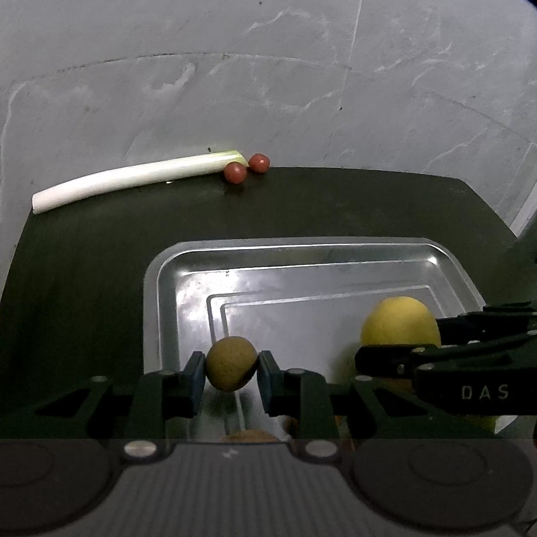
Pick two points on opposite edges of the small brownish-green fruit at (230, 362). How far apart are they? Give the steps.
Physical size ≈ 2.9 cm
Edges: (214, 387), (246, 340)
Size in pixels = √((246 - 214)² + (387 - 340)²) = 57 px
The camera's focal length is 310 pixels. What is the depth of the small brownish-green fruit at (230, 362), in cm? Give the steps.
Distance from the camera = focal length · physical size / size in pixels = 310 · 2.9 / 57 = 15.8 cm
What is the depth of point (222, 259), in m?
0.241
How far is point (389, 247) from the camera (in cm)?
27.0
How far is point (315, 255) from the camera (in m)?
0.256
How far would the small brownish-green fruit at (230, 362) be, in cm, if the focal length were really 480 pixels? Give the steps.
Distance from the camera = focal length · physical size / size in pixels = 480 · 2.9 / 57 = 24.4 cm
